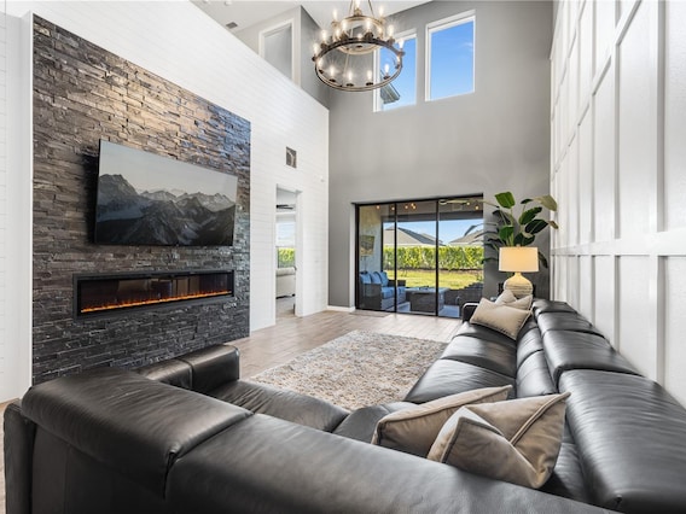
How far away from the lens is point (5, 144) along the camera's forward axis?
2.80 metres

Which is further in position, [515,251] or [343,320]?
[343,320]

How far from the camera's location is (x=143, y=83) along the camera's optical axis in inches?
146

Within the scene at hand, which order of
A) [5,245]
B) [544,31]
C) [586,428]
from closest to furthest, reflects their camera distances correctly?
[586,428]
[5,245]
[544,31]

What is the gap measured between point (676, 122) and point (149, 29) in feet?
15.5

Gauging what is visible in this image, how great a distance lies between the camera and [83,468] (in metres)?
1.09

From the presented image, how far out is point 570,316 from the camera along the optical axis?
2643 mm

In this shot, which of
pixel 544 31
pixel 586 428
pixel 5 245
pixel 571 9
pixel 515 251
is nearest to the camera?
pixel 586 428

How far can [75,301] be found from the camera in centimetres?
308

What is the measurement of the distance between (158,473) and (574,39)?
454 cm

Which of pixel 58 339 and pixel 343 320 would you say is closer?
pixel 58 339

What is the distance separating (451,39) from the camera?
257 inches

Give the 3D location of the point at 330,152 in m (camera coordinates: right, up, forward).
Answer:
(-0.28, 2.25, 7.46)

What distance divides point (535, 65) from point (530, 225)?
2685 mm

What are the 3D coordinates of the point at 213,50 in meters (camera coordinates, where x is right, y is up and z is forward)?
(-1.75, 2.79, 4.65)

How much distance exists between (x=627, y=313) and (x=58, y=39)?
4656mm

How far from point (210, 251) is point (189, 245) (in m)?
0.40

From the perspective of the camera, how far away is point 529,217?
509 cm

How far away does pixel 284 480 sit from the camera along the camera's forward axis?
28.6 inches

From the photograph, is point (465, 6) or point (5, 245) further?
point (465, 6)

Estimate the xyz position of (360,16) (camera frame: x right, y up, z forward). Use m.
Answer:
(0.16, 2.27, 3.27)

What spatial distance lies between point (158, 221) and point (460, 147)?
16.7 ft

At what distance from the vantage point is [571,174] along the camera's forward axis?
344 cm
